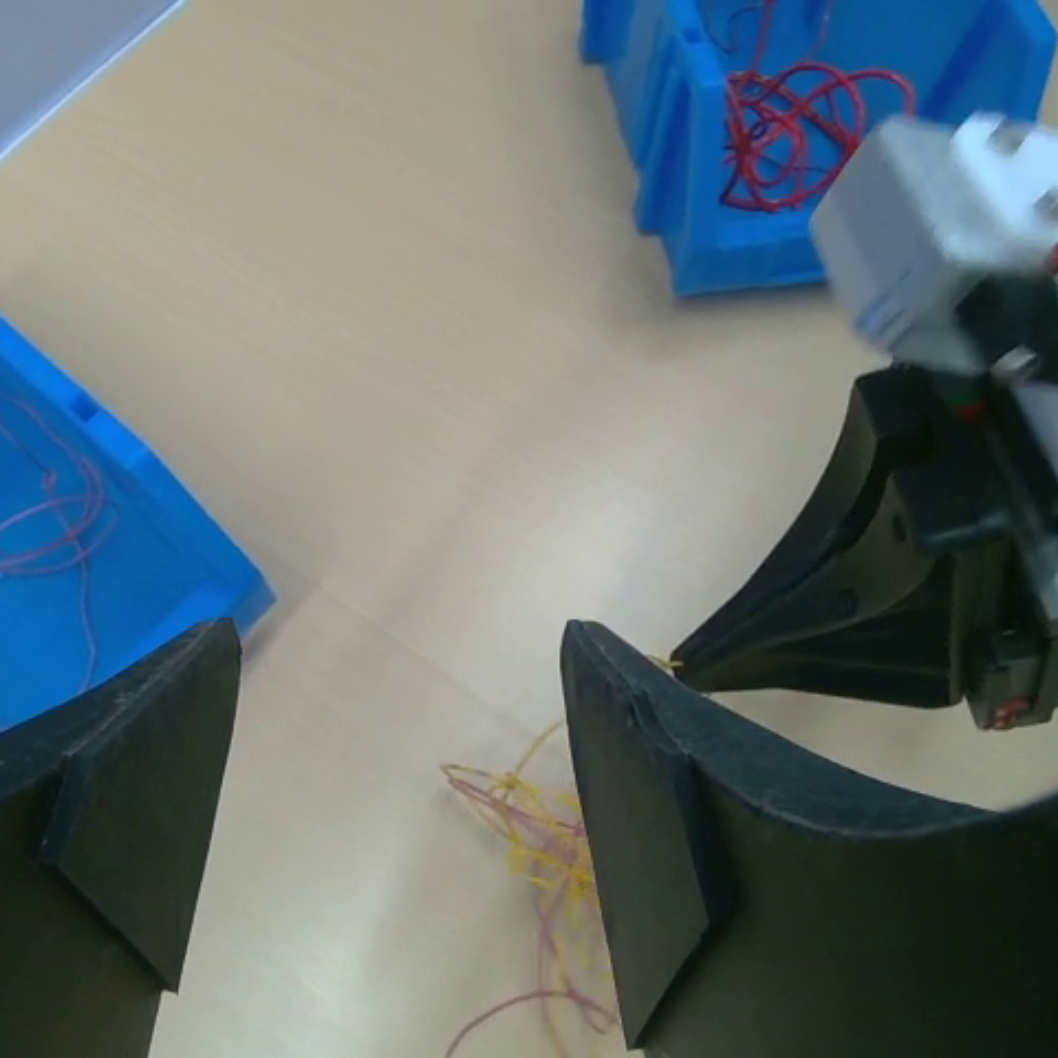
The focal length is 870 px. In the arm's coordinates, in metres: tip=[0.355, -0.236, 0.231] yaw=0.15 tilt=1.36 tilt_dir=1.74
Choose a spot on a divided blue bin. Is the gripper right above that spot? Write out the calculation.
Divided blue bin: pixel (970, 56)
Where the gripper would land: (453, 826)
Offset right in the picture ~ 0.242 m
Offset up in the picture ~ 0.316 m
Picture right, in the arm's axes = (cos(yaw), sin(yaw)) = (cos(0.15), sin(0.15)) = (0.989, 0.149)
Picture up, in the arm's axes = (-sin(yaw), cos(yaw)) = (-0.149, 0.989)
Move = offset right * picture right + offset up * picture up = 0.242 * (0.989, 0.149) + 0.316 * (-0.149, 0.989) = (0.192, 0.349) m
New position = tip + move = (0.355, -0.236) + (0.192, 0.349) = (0.547, 0.113) m
Distance to move = sqrt(0.192**2 + 0.349**2) = 0.398 m
Lined up (within 0.02 m)? 0.398 >= 0.02, so no
